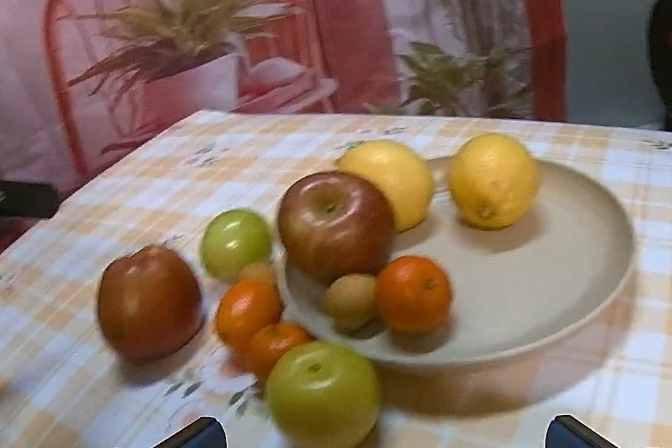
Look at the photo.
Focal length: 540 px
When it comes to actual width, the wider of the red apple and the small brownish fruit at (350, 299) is the red apple.
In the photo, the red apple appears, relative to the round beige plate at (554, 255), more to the left.
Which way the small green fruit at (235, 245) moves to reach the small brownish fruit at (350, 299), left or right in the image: right.
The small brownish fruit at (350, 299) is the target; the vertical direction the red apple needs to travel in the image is down.
